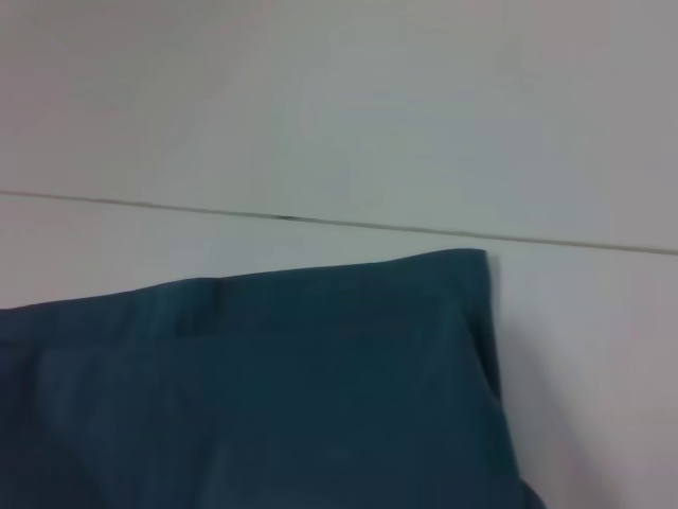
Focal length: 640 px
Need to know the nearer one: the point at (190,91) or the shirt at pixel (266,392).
It looks like the shirt at pixel (266,392) is nearer.
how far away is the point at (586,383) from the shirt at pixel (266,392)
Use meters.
I get 0.157 m.
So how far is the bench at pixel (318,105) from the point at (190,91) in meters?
They're about 0.119 m apart.
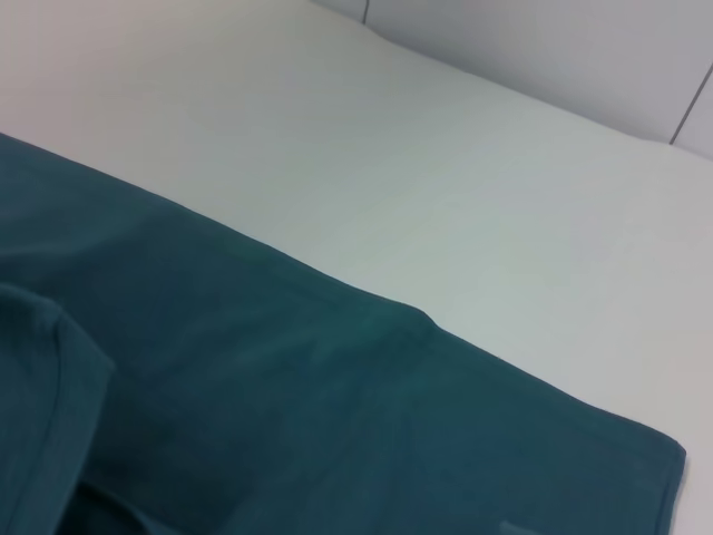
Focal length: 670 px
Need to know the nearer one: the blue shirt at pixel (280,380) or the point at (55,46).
It looks like the blue shirt at pixel (280,380) is nearer.
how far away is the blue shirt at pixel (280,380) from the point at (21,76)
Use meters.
I get 0.387 m.
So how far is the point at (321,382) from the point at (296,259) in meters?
They're about 0.110 m apart.
